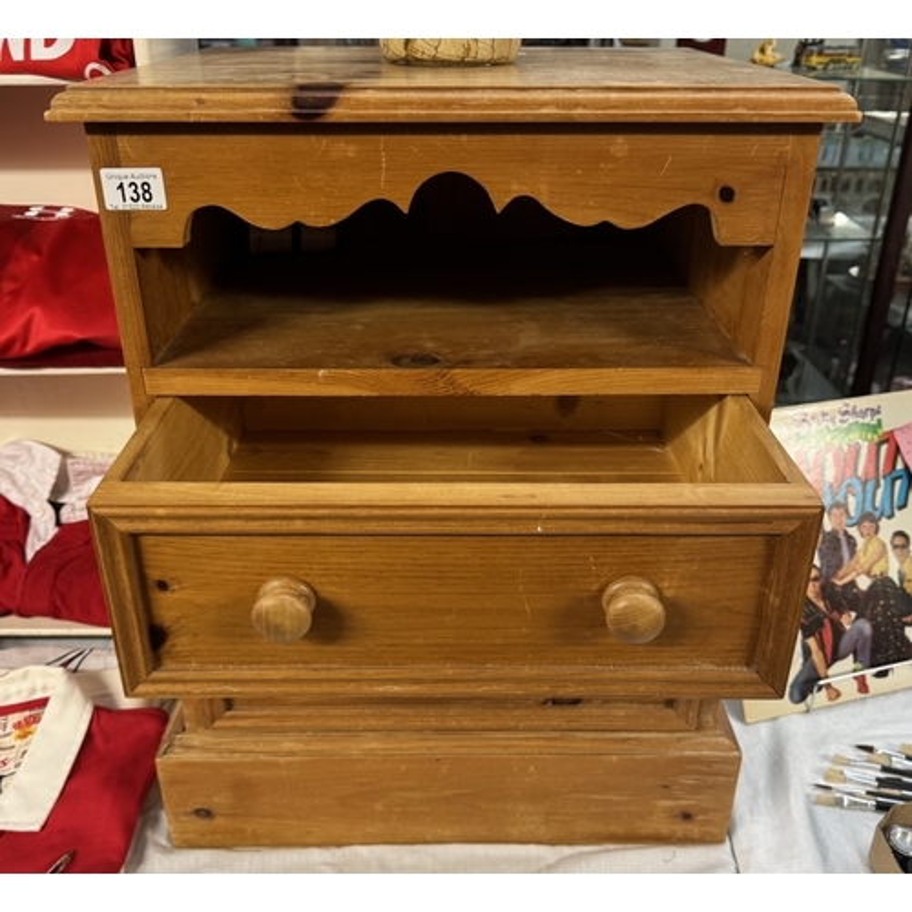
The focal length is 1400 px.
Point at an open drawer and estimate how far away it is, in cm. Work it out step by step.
Position in the image: (456, 549)
Edges: (101, 549), (812, 549)
Apparent span = 812 - 101 = 711 px
Real span ≈ 49.4 cm
Depth = focal length × real span / apparent span = 1400 × 49.4 / 711 = 97.3 cm
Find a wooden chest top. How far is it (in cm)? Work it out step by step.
Position in the image: (453, 92)
Edges: (64, 92), (852, 103)
Apparent span = √((852 - 64)² + (103 - 92)²) = 788 px
Real span ≈ 53.6 cm
Depth = focal length × real span / apparent span = 1400 × 53.6 / 788 = 95.2 cm
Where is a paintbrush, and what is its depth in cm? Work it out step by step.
Position in the image: (863, 792)
Edges: (814, 785), (907, 799)
Apparent span = √((907 - 814)² + (799 - 785)²) = 94 px
Real span ≈ 7.7 cm
Depth = focal length × real span / apparent span = 1400 × 7.7 / 94 = 114.7 cm
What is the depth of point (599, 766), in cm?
110.1
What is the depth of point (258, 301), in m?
1.156
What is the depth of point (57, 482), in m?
1.446
